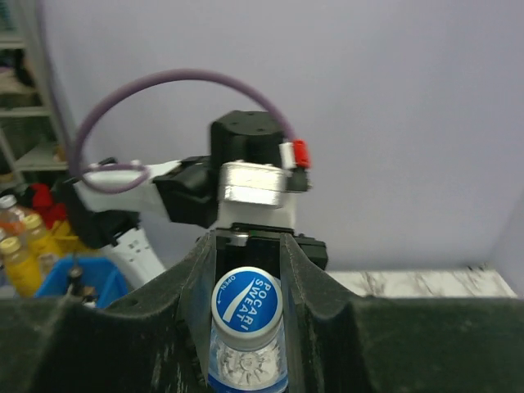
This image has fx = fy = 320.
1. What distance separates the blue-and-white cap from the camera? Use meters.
About 0.116 m.
